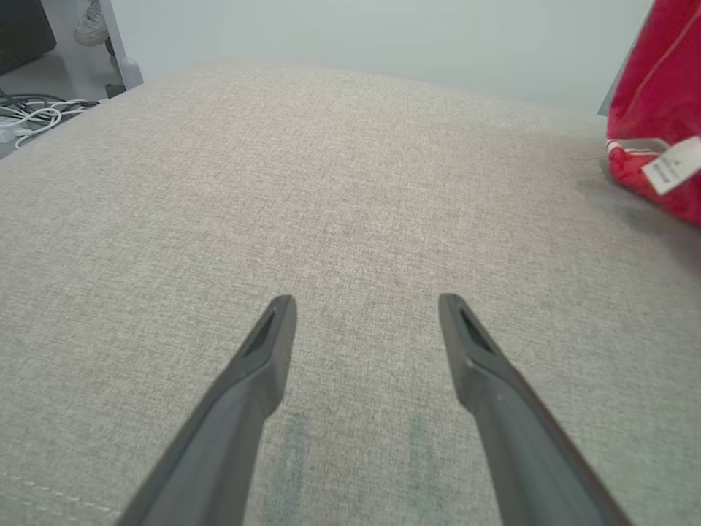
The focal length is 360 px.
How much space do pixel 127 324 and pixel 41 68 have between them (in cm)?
176.2

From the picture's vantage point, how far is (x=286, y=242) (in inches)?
7.68

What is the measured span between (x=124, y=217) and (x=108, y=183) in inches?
1.58

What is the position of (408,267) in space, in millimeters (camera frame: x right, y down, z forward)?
(30, 2, 185)

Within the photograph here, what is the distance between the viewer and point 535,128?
0.316m

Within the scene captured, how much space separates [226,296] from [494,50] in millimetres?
680

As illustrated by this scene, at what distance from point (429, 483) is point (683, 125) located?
24.1 cm

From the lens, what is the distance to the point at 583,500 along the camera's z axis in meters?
0.049

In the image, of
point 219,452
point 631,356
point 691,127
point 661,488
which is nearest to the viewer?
point 219,452

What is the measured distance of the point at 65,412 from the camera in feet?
0.464

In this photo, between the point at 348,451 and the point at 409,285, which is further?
the point at 409,285

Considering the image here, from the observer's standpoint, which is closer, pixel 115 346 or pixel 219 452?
pixel 219 452

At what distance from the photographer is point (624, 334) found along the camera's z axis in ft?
0.527

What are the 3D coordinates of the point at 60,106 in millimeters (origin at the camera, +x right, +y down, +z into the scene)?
(-859, -464, 1101)

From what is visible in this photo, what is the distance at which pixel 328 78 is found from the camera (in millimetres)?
389

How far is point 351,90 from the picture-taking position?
1.177ft

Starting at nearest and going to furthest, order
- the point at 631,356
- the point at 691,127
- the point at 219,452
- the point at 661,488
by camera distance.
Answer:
the point at 219,452
the point at 661,488
the point at 631,356
the point at 691,127

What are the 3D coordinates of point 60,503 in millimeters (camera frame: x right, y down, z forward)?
(-101, 84, 122)

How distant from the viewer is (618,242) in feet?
0.662

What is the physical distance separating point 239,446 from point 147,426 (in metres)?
0.096

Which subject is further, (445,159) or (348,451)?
(445,159)

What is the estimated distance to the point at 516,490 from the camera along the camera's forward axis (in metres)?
0.057

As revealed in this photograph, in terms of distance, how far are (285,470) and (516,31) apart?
2.420 feet
